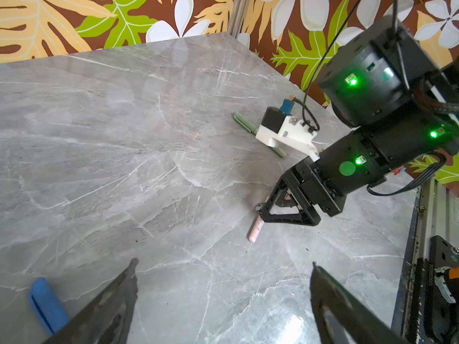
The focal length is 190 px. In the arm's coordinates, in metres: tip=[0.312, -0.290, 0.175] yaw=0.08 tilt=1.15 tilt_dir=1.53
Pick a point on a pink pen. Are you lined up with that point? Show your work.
Pink pen: pixel (256, 230)
Spot straight below the gripper: (185, 311)
Offset right in the image ~ 0.094 m
Offset up in the image ~ 0.094 m
Image right, in the arm's axes = (cos(yaw), sin(yaw)) = (cos(0.08), sin(0.08)) = (0.997, 0.080)
Image up, in the arm's axes = (-sin(yaw), cos(yaw)) = (-0.080, 0.997)
Move = offset right * image right + offset up * image up = 0.094 * (0.997, 0.080) + 0.094 * (-0.080, 0.997) = (0.086, 0.101) m
New position = tip + move = (0.312, -0.290) + (0.086, 0.101) = (0.398, -0.189) m
Distance to move = sqrt(0.086**2 + 0.101**2) = 0.133 m
Lined up (within 0.02 m)? 0.133 >= 0.02, so no
